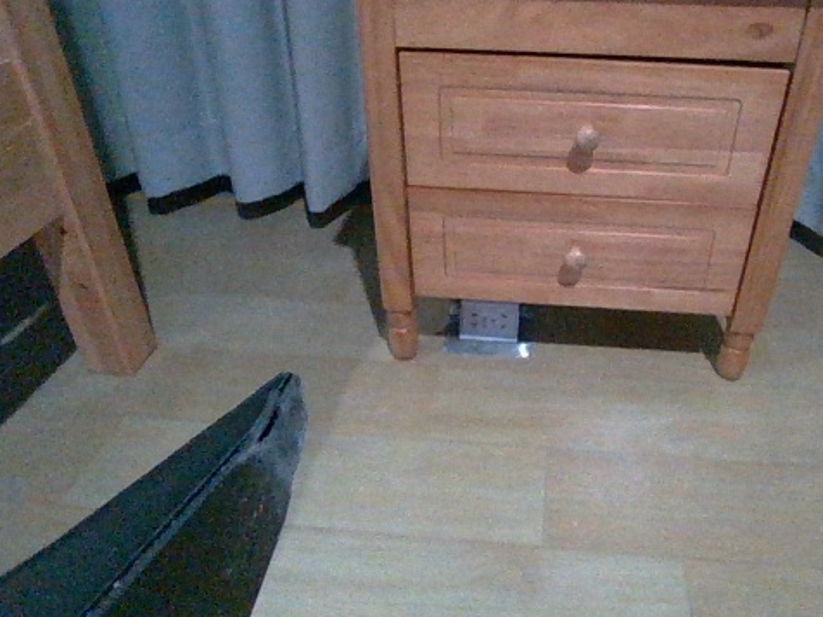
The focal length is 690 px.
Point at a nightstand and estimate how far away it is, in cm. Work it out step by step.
Position in the image: (379, 178)
Edges: (367, 124), (812, 152)
Size in the image = √((812 - 367)² + (152 - 124)²) = 446 px
True size ≈ 42.1 cm
Depth = focal length × true size / size in the image = 690 × 42.1 / 446 = 65.1 cm
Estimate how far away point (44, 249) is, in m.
0.73
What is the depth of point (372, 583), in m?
0.62
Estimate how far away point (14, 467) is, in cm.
71.3
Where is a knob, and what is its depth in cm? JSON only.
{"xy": [586, 139], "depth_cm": 64.2}
